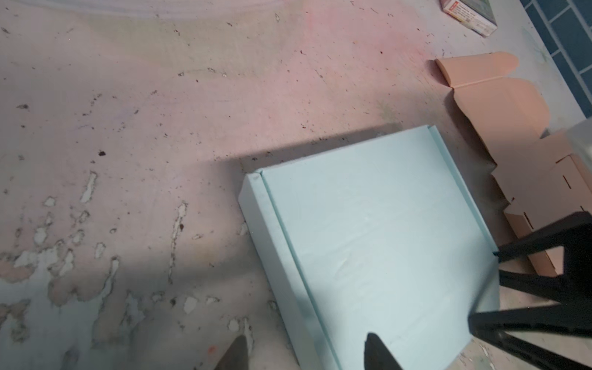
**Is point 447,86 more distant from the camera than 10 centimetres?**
Yes.

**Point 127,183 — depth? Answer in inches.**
5.6 inches.

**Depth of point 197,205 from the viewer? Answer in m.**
0.152 metres.

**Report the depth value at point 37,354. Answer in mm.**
106 millimetres.

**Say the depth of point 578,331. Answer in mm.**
115 millimetres.

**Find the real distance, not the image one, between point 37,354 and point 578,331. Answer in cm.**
25.5 centimetres.

